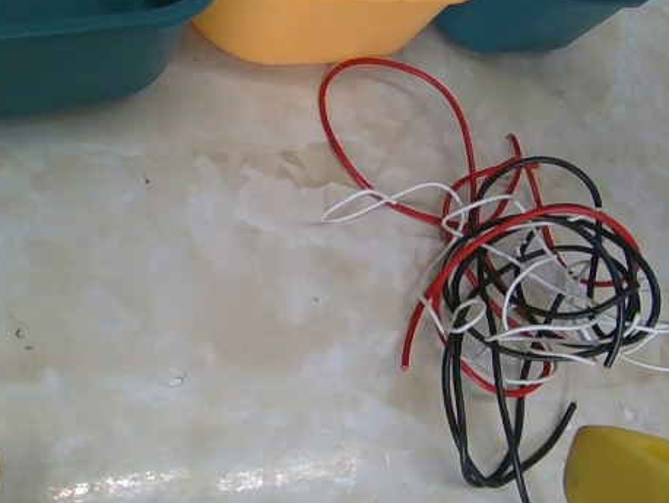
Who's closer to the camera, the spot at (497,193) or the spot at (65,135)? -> The spot at (65,135) is closest.
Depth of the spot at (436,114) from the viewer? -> 34.0 centimeters from the camera.
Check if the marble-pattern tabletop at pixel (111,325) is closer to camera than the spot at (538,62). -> yes
